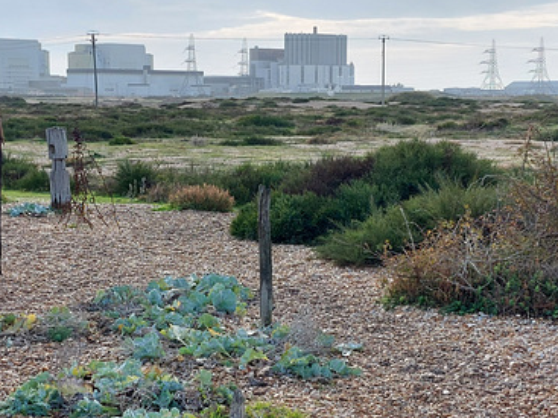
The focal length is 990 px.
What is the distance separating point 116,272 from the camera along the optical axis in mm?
10539

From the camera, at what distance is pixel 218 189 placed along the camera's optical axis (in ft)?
55.3

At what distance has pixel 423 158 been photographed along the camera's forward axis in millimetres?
14276

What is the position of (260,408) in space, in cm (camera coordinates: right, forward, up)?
(-11, 593, -120)

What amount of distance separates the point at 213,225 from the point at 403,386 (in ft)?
26.4

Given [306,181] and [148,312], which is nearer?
[148,312]

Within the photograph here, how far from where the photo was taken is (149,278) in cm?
1018

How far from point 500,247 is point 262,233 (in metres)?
2.44

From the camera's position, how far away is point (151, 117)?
53.6 metres

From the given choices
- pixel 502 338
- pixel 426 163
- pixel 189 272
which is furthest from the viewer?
pixel 426 163

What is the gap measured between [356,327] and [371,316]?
1.42ft

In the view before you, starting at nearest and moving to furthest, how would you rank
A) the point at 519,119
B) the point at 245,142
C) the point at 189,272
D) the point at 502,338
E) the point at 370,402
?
1. the point at 370,402
2. the point at 502,338
3. the point at 189,272
4. the point at 245,142
5. the point at 519,119

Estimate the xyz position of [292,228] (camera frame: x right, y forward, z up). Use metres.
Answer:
(0.18, 13.48, -0.27)

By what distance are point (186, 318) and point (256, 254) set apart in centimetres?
423

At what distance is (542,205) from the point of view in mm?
9107

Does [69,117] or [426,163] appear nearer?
[426,163]

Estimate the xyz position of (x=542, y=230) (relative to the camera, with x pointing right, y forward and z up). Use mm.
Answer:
(2376, 9018, -194)

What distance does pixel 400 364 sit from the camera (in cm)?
735

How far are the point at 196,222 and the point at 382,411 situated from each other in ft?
29.3

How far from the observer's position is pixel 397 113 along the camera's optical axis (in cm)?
6159

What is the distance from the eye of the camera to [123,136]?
129 ft

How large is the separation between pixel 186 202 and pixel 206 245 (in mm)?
3849
